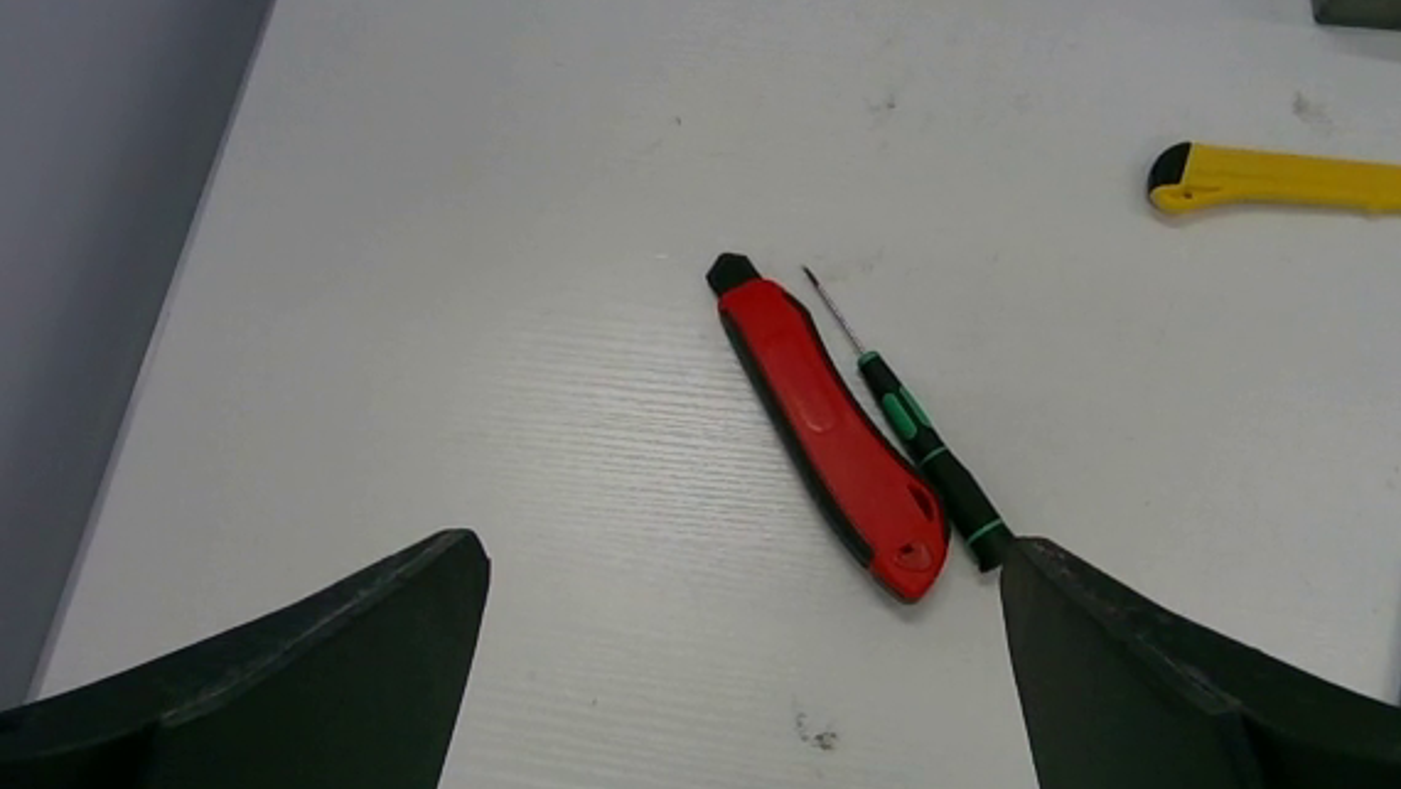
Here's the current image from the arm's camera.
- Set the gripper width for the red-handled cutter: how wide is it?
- The red-handled cutter has a width of 1.2in.
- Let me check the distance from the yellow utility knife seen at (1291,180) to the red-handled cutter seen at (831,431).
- Straight-line distance, the yellow utility knife to the red-handled cutter: 9.2in.
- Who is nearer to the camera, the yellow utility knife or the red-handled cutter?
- Of the two, the yellow utility knife and the red-handled cutter, the one nearest the camera is the red-handled cutter.
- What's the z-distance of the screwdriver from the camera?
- In this image, the depth of the screwdriver is roughly 14.1in.
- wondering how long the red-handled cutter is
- From one end to the other, the red-handled cutter is roughly 6.0in.
